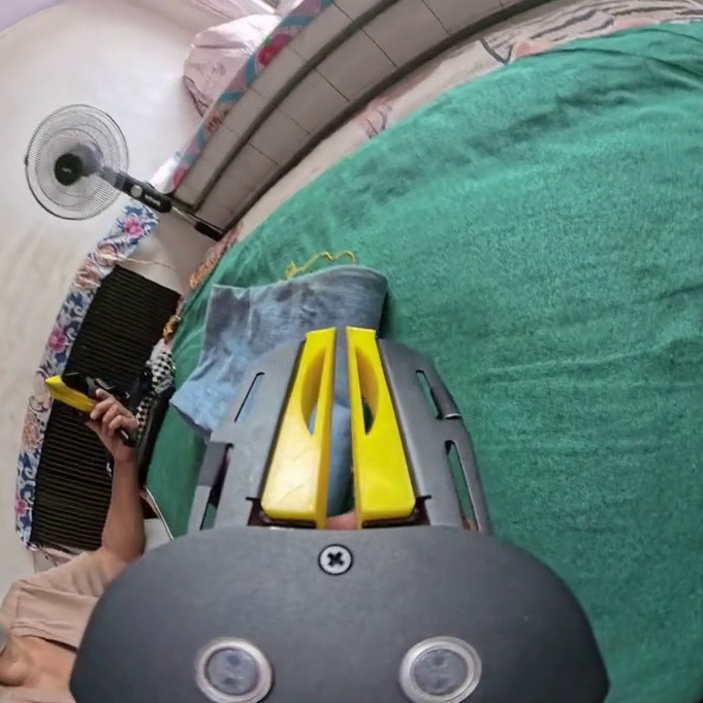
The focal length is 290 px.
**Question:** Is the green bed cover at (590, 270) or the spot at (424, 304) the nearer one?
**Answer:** green bed cover at (590, 270)

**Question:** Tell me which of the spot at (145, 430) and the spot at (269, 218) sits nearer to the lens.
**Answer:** spot at (269, 218)

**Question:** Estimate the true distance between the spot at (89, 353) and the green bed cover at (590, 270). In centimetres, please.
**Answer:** 206.4

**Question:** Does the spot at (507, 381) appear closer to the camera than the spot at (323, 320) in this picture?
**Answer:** yes

